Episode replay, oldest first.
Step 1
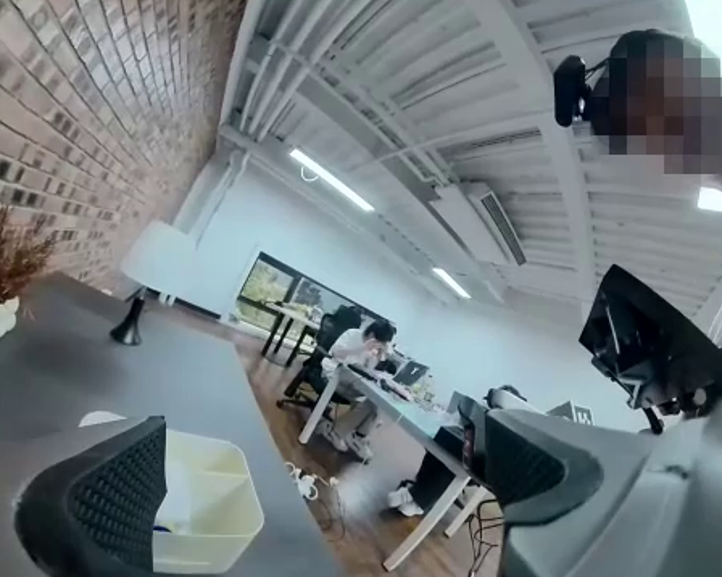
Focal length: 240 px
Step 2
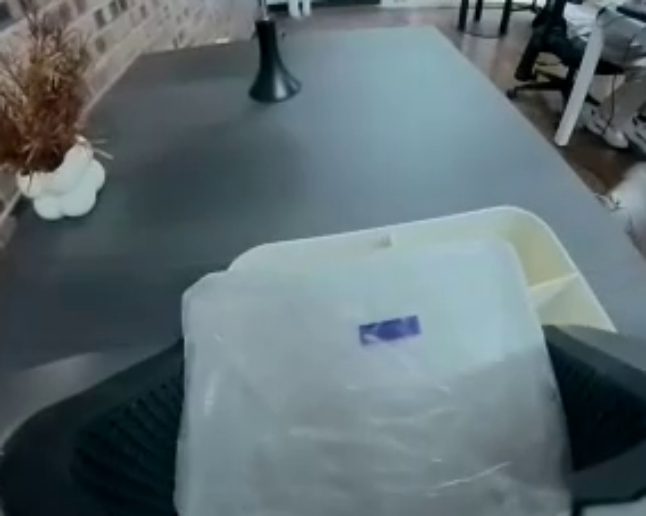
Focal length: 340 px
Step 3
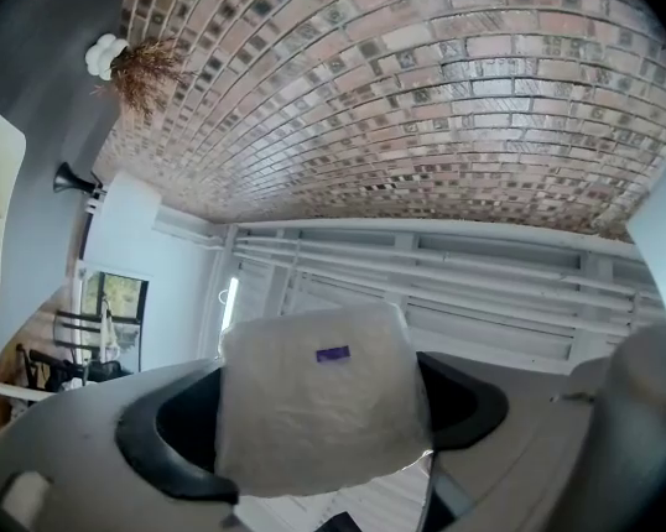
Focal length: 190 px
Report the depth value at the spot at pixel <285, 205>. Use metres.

Roughly 1.63 m.

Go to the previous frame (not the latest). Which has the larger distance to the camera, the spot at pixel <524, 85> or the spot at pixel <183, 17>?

The spot at pixel <524, 85>.

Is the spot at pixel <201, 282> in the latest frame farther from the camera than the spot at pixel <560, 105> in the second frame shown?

Yes.

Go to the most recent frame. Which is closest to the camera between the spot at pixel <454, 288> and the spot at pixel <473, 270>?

The spot at pixel <473, 270>.

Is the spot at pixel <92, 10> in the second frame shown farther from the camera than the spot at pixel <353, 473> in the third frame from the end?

No.

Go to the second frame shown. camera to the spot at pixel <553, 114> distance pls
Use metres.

Roughly 1.67 m.

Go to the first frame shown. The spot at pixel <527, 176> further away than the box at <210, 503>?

Yes.

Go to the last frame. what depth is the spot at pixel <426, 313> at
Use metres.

Roughly 1.64 m.

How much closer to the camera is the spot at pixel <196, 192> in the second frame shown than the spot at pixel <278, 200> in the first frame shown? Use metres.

3.23 m.

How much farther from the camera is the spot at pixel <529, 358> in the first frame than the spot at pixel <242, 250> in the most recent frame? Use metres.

1.00 m.

